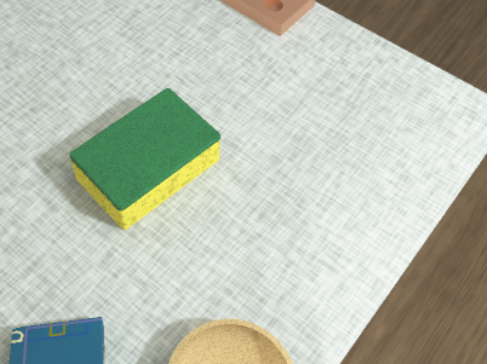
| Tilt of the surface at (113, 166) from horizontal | 0 deg |
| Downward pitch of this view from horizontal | 58 deg |
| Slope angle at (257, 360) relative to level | 28 deg |
